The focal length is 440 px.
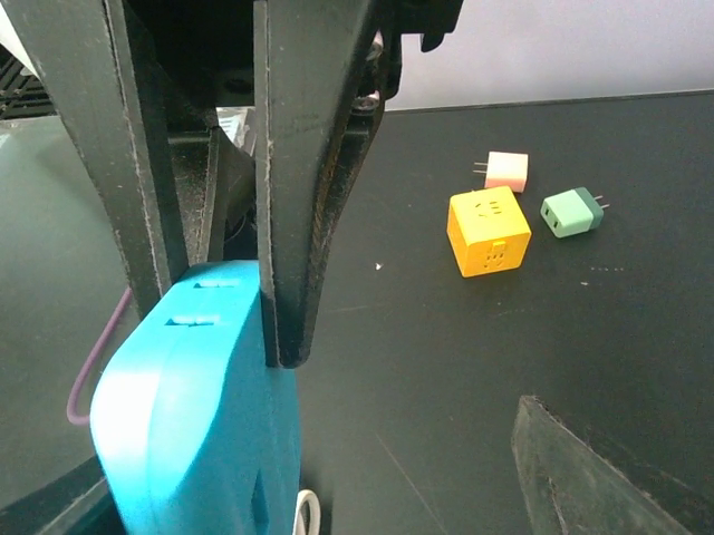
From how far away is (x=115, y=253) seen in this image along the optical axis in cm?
51.1

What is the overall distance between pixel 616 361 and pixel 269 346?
0.385 meters

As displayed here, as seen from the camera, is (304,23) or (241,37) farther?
(241,37)

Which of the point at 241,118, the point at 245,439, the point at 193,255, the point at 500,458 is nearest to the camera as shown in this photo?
the point at 245,439

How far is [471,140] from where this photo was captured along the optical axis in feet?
1.793

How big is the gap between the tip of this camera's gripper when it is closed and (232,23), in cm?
9.8

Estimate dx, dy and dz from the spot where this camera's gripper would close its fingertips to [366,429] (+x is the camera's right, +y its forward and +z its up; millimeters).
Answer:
(9, 271, -102)

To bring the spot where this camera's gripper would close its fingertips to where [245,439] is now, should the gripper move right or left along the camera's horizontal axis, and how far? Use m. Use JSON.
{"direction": "left", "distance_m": 0.019}

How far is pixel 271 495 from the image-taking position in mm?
81

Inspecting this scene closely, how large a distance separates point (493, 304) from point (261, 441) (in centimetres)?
37.3

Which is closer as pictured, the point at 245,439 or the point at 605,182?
the point at 245,439

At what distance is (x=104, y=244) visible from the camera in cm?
52.1

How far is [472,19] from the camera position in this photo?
1.751ft

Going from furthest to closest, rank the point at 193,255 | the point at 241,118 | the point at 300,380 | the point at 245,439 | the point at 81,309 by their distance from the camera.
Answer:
1. the point at 241,118
2. the point at 81,309
3. the point at 300,380
4. the point at 193,255
5. the point at 245,439

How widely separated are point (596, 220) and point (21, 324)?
61.6 cm

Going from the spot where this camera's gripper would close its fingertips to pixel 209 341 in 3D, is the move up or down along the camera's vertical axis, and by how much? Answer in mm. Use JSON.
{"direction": "up", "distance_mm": 23}

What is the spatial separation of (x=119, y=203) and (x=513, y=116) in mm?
577

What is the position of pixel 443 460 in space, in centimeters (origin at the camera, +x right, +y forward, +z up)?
(7.2, 34.6, -15.3)

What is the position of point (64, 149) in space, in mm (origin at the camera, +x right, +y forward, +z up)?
(-427, 640, 177)

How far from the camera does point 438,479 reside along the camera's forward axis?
33.9 cm

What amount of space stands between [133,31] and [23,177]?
0.697 metres

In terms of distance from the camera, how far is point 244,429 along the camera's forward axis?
2.60 inches

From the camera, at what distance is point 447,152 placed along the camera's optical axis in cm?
54.0

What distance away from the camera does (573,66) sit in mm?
579

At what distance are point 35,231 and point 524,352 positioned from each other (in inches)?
23.41

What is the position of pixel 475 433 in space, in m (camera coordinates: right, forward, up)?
(0.101, 0.355, -0.134)

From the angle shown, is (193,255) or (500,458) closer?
(193,255)
